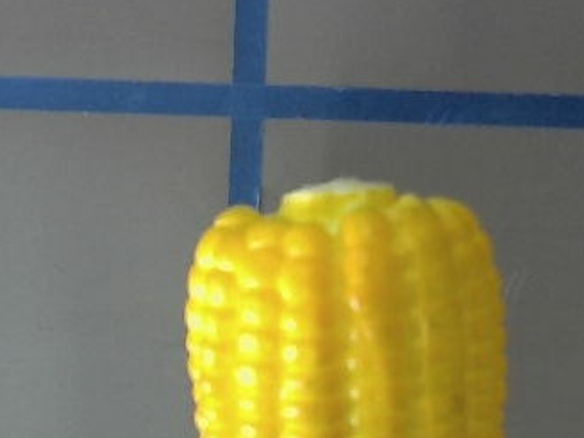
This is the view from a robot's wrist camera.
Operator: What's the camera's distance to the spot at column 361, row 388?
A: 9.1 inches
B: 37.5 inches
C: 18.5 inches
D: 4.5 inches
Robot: D
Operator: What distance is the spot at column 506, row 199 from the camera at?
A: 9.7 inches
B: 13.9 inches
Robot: A
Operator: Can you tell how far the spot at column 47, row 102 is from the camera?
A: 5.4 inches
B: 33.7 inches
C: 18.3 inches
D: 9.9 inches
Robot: D
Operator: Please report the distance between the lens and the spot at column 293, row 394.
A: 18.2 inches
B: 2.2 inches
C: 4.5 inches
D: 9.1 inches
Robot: C
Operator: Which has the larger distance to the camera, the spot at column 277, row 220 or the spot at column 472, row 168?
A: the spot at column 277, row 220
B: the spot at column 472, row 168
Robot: B
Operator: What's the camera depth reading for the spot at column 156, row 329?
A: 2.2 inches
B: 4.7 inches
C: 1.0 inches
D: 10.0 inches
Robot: D
